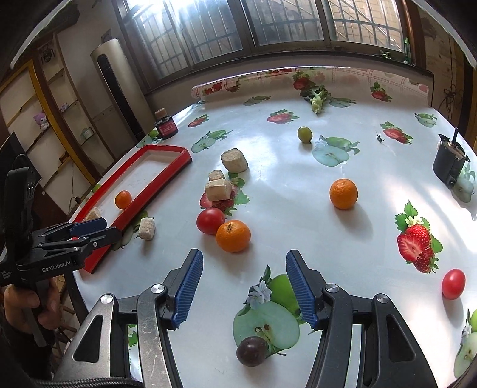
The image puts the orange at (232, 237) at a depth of 17.8 centimetres.
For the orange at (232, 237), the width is 3.6 centimetres.
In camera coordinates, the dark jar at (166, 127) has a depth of 47.3 centimetres.
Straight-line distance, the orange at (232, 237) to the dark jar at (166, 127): 45.0 centimetres.
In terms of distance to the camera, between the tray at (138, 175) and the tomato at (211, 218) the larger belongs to the tray.
